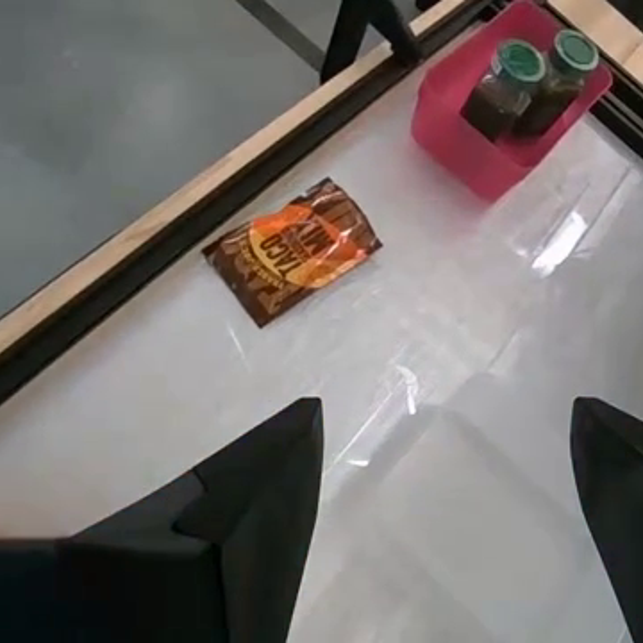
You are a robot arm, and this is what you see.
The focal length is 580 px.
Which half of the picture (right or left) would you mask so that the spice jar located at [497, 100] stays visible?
left
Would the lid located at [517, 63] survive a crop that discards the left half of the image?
yes
